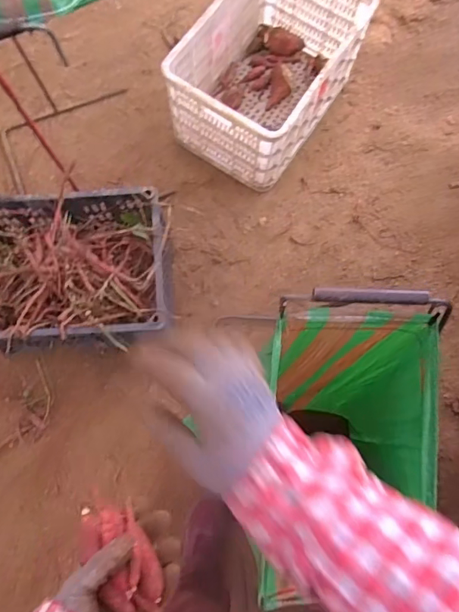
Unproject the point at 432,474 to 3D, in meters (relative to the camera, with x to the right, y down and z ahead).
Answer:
(0.238, 0.196, 0.562)

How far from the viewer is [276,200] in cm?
141.1

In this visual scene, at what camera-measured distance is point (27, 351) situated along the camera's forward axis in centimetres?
129.9

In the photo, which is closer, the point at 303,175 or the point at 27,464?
the point at 27,464

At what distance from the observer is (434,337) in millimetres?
599

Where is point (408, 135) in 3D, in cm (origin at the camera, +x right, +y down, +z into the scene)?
(56.4, -53.9, 147.5)

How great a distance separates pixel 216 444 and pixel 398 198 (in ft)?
4.21

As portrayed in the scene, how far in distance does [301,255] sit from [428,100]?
69.9 cm

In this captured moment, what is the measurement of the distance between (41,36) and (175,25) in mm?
426

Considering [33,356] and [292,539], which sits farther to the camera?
[33,356]

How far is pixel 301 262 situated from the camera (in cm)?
137.4

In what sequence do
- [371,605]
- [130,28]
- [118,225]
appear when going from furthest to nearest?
[130,28] → [118,225] → [371,605]

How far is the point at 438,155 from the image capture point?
1453mm

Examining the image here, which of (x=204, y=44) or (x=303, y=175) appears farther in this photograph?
(x=303, y=175)

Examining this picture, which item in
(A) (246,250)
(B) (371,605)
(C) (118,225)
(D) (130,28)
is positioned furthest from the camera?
(D) (130,28)

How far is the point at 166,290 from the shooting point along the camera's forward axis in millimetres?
1339

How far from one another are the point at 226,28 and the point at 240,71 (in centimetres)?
18.1

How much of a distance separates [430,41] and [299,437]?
1673 mm

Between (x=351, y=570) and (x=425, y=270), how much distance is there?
4.013ft

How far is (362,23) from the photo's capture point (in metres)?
1.27

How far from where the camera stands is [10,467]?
4.090 feet

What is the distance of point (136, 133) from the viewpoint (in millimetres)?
1439

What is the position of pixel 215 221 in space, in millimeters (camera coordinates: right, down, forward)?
(-42, -253, 1398)
